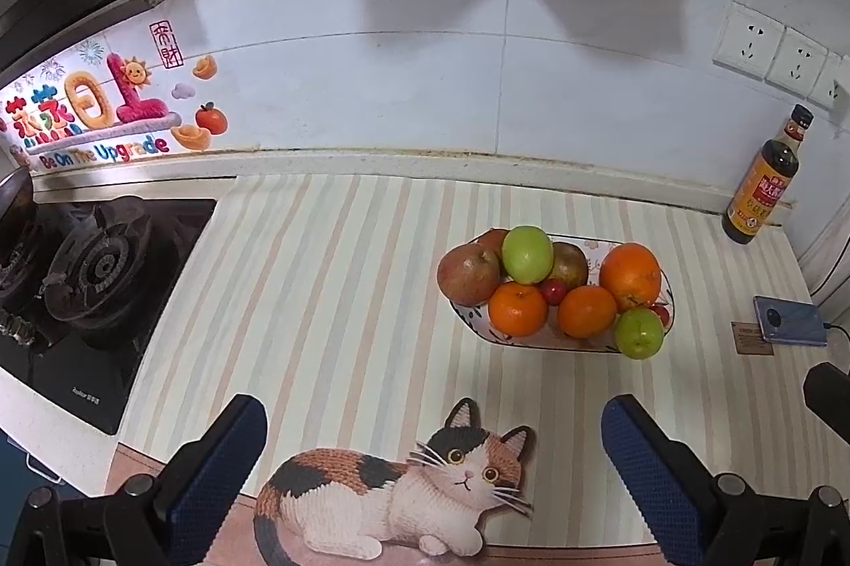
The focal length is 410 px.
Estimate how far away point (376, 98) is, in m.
0.511
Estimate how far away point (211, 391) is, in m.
0.422
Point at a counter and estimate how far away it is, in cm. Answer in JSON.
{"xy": [322, 305], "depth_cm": 48.7}
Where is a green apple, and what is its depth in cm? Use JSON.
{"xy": [527, 255], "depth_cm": 40.8}
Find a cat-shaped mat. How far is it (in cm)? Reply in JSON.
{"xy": [389, 485], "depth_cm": 36.7}
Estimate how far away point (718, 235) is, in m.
0.534
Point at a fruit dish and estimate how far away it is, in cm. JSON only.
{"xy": [563, 343], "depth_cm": 43.6}
